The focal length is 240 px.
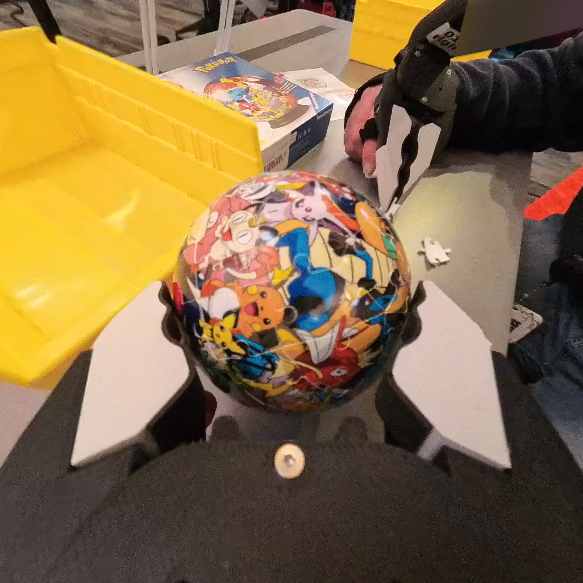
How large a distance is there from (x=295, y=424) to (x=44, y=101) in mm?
421

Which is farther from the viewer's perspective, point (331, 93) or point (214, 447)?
point (331, 93)

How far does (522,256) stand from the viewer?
0.350 meters

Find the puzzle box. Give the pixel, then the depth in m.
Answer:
(268,104), 0.314 m

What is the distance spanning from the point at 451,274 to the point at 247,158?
230 millimetres

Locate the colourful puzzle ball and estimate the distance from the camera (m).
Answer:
(293, 290), 0.084 m

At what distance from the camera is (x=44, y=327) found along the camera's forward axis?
19.0cm

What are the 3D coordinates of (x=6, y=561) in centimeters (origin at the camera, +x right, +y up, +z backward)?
(-4.7, -4.4, -4.0)

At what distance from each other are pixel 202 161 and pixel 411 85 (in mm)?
223

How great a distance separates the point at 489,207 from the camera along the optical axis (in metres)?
0.323

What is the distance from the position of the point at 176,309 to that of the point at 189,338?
0.015m

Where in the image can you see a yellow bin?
(94, 189)

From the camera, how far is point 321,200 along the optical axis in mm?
96

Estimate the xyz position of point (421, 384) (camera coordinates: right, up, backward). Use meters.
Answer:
(0.036, -0.026, -0.068)

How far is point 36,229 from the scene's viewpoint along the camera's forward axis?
238mm

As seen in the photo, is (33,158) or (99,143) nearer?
(33,158)

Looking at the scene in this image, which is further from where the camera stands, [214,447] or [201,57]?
[201,57]

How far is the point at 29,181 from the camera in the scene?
272 millimetres

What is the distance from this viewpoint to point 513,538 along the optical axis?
42mm

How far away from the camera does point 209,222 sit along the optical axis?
10.0 centimetres
